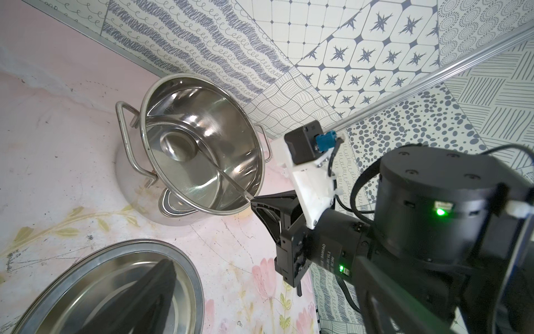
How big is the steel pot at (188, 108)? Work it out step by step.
Physical size ≈ 23.5 cm
Edges: (173, 75), (205, 213)
Size in pixels = √((205 - 173)² + (213 - 75)²) = 142 px
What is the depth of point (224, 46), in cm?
49.6
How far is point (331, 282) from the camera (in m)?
0.733
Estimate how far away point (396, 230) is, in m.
0.128
